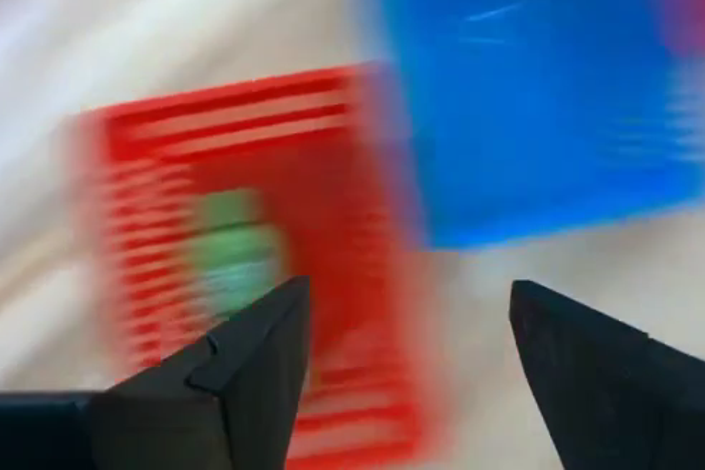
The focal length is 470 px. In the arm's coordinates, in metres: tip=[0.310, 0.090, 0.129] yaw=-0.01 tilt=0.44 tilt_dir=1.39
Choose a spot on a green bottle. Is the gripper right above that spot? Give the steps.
Green bottle: at (234, 242)
Going straight down, the gripper lands at: (372, 275)
Gap right in the picture ≈ -0.065 m
Gap up in the picture ≈ 0.015 m
Picture right, in the arm's axes = (cos(yaw), sin(yaw)) = (cos(-0.01), sin(-0.01)) = (1.000, -0.010)
Picture up, in the arm's axes = (-sin(yaw), cos(yaw)) = (0.010, 1.000)
Move = gap right · picture right + gap up · picture up = -0.065 · (1.000, -0.010) + 0.015 · (0.010, 1.000) = (-0.065, 0.016) m
Goal = tip + move = (0.310, 0.090) + (-0.065, 0.016) = (0.245, 0.106) m
Distance to move = √((-0.065)² + 0.016²) = 0.067 m
Lined up (within 0.02 m)? 0.067 ≥ 0.02, so no
